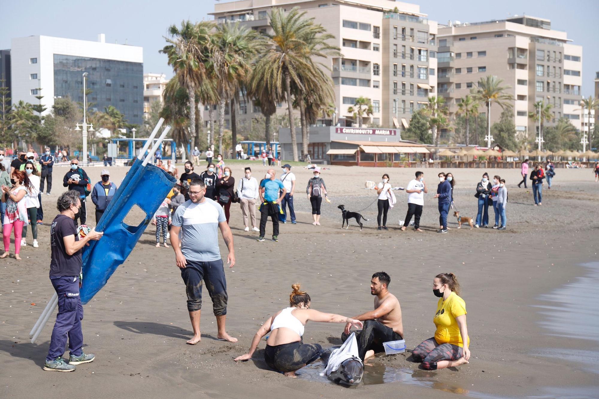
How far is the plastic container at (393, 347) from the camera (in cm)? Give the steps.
Edges: (384, 349), (405, 345)
Actual size ≈ 23.5 cm
Size in the image = √((405 - 384)² + (349 - 345)²) = 21 px
Focal length ≈ 630 px
Depth = focal length × actual size / size in the image = 630 × 23.5 / 21 = 705.0 cm
